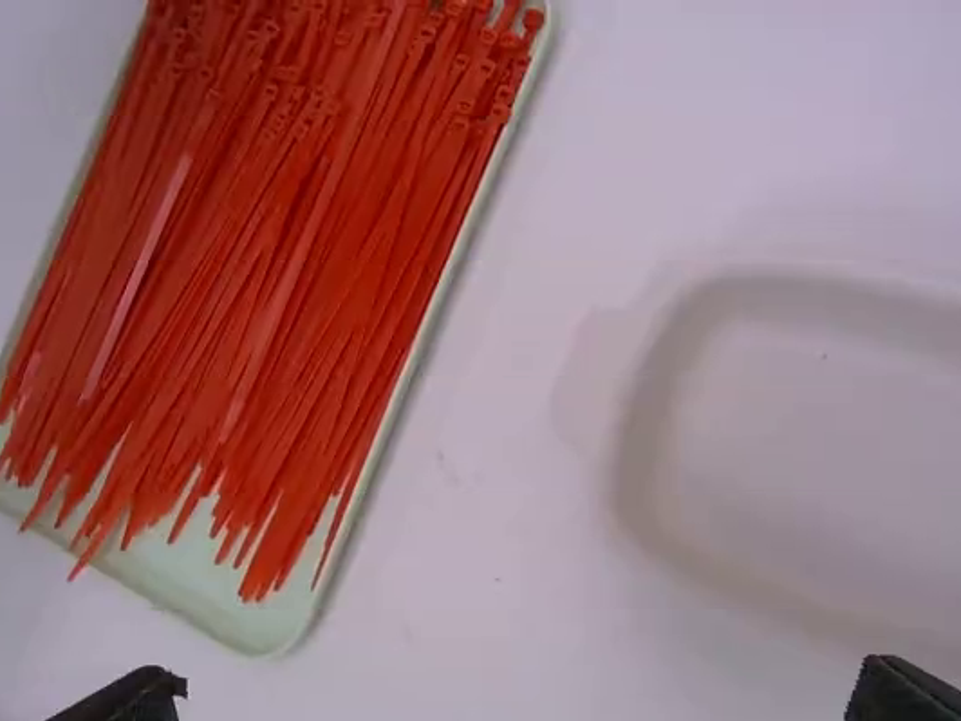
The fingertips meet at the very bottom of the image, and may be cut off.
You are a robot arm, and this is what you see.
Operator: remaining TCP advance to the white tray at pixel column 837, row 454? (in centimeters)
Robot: Along where the gripper points, the separation between its tips and the white tray at pixel column 837, row 454 is 19.2cm.
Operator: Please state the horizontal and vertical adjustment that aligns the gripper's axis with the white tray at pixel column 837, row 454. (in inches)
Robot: The alignment correction needed for the white tray at pixel column 837, row 454 in the end effector's frame is 5.2in right and 2.4in down.
